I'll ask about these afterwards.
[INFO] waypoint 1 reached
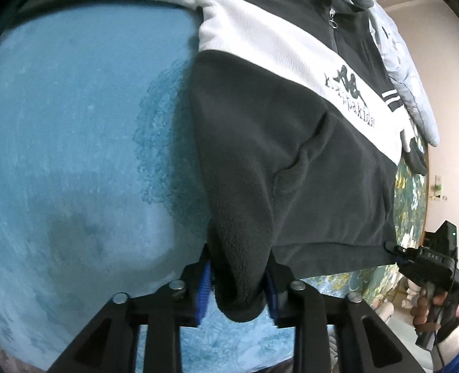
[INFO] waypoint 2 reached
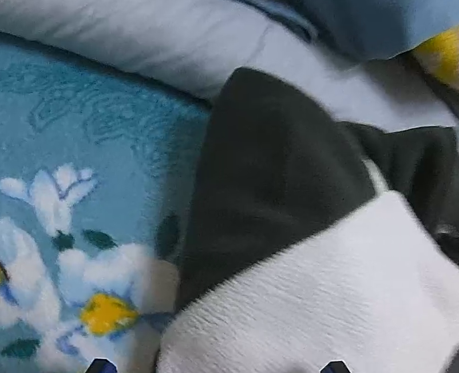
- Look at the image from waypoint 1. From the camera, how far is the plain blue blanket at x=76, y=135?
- 10.1 cm.
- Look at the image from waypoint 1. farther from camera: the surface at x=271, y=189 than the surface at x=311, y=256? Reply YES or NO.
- NO.
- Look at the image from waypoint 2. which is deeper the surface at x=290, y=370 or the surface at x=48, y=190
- The surface at x=48, y=190.
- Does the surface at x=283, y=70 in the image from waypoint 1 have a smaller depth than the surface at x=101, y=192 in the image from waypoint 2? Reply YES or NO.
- YES.
